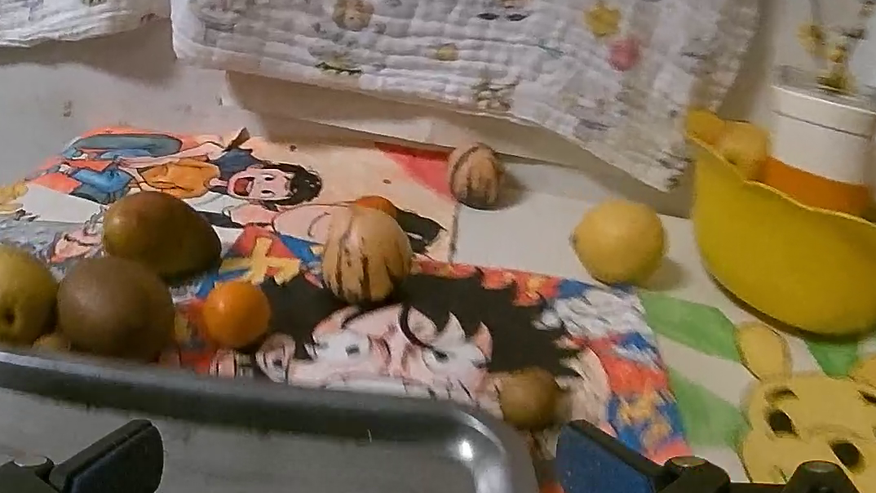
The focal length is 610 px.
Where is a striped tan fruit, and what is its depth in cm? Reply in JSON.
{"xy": [368, 251], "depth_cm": 33.1}
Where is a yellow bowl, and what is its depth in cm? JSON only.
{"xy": [816, 270], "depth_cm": 29.7}
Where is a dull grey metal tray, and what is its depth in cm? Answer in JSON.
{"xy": [286, 487], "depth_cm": 22.9}
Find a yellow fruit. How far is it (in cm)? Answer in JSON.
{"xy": [617, 241], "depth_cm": 36.5}
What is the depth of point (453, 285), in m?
0.372
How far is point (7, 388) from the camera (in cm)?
25.2
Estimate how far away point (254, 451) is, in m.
0.243
